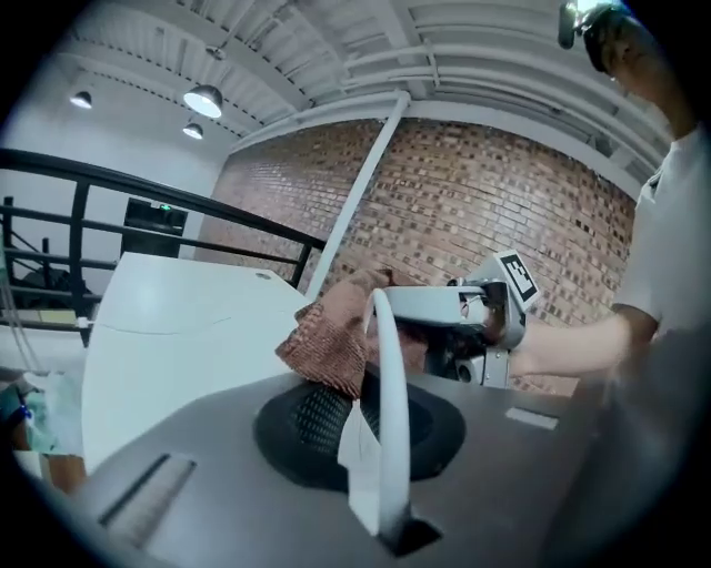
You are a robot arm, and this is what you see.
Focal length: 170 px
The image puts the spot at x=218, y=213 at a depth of 69.3 cm.
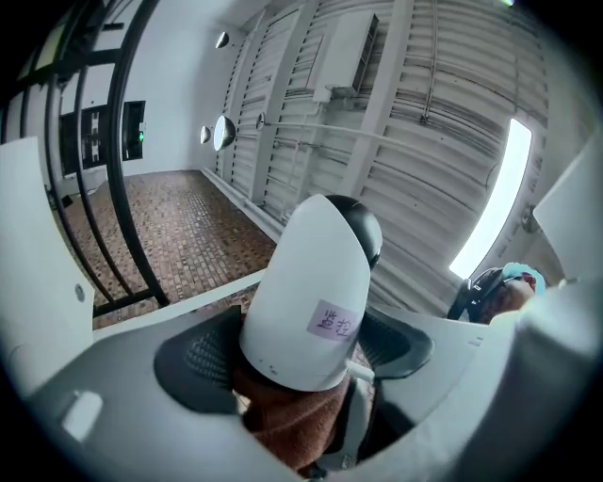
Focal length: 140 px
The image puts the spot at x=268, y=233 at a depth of 210.7 cm.
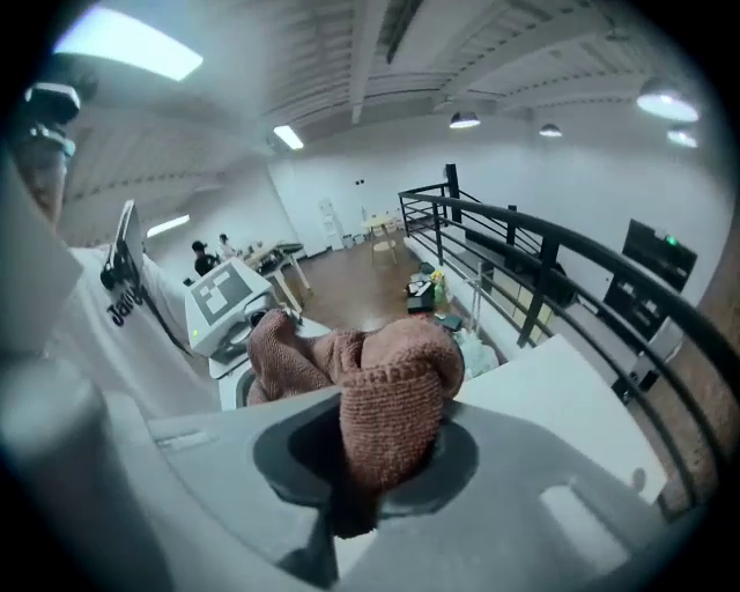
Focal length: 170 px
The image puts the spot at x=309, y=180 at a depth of 347.3 cm.
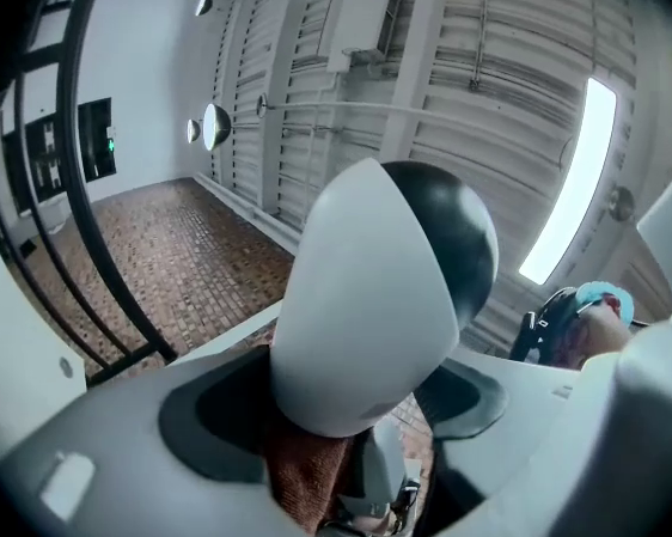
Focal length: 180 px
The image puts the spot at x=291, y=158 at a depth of 227.9 cm.
